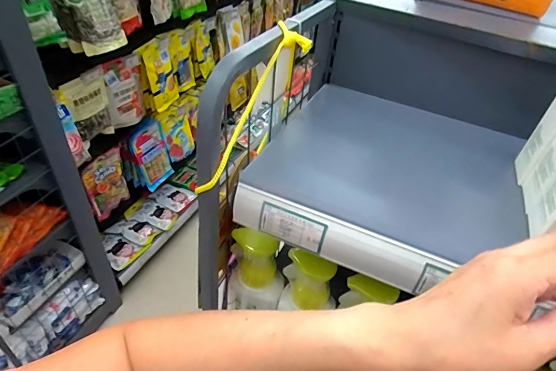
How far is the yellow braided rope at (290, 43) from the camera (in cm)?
37.0
